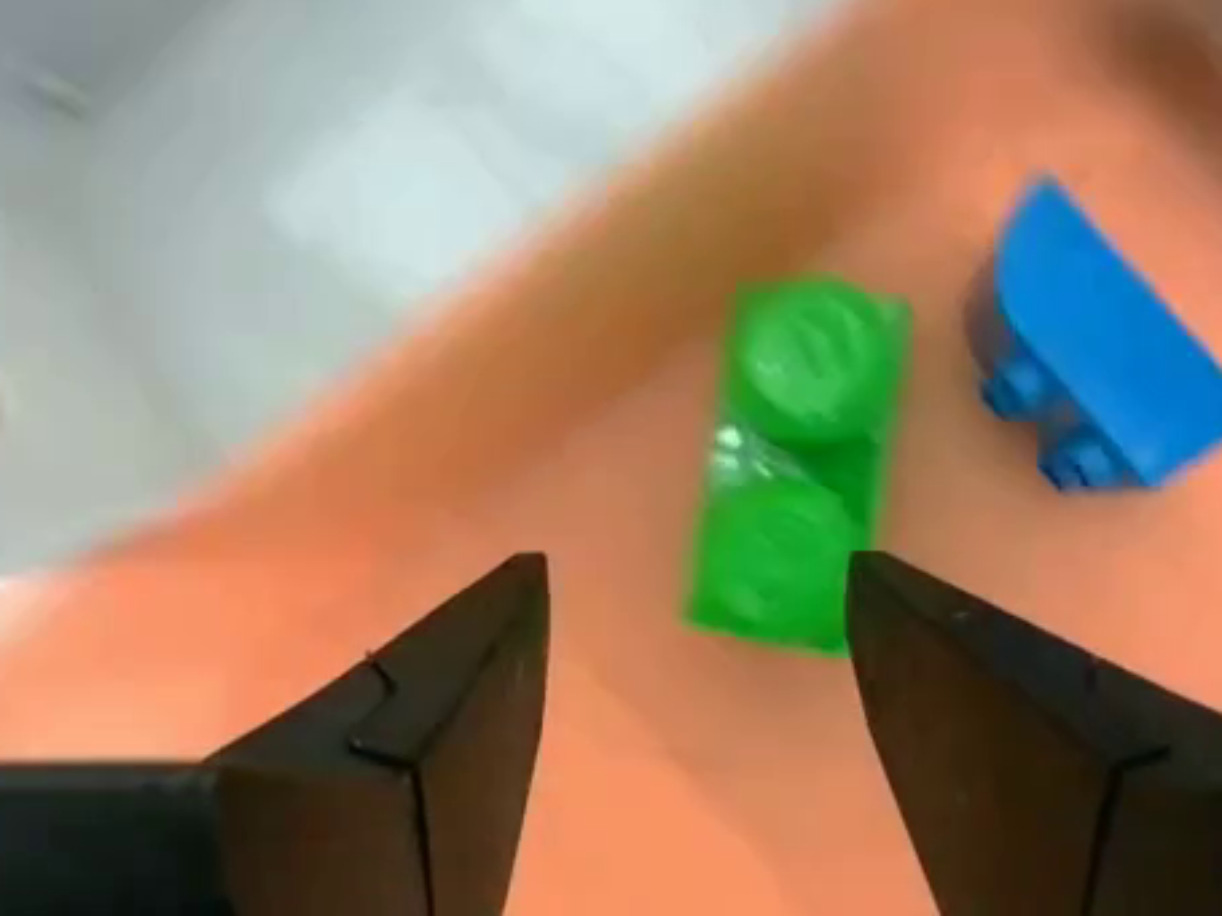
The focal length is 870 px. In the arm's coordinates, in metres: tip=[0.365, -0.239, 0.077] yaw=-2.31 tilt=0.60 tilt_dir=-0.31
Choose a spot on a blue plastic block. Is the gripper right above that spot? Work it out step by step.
Blue plastic block: at (1099, 369)
Spot straight below the gripper: (728, 586)
Error right in the picture ≈ 0.057 m
Error up in the picture ≈ 0.033 m
Picture right, in the arm's axes = (cos(yaw), sin(yaw)) = (cos(-2.31), sin(-2.31)) = (-0.674, -0.739)
Picture up, in the arm's axes = (-sin(yaw), cos(yaw)) = (0.739, -0.674)
Move = error right * picture right + error up * picture up = 0.057 * (-0.674, -0.739) + 0.033 * (0.739, -0.674) = (-0.014, -0.064) m
Target = tip + move = (0.365, -0.239) + (-0.014, -0.064) = (0.351, -0.303) m
Distance to move = sqrt((-0.014)^2 + (-0.064)^2) = 0.066 m
Lined up (within 0.02 m)? 0.066 >= 0.02, so no
